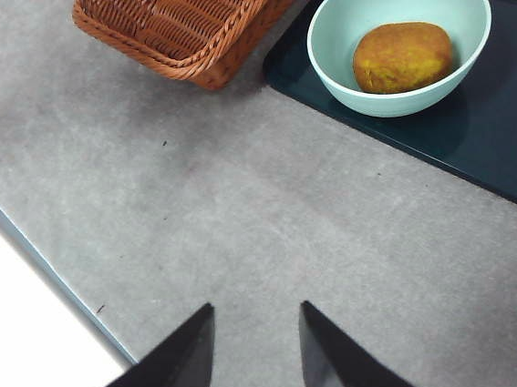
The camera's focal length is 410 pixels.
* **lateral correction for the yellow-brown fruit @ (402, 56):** right
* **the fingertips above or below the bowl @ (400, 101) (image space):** below
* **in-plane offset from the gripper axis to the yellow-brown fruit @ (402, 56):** right by 10.1 cm, up by 7.2 cm
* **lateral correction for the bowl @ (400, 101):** right
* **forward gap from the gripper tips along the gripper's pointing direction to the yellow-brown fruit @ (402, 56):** 20.1 cm
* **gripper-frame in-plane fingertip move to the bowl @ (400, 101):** right by 9.5 cm, up by 4.5 cm
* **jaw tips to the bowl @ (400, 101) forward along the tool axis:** 17.6 cm
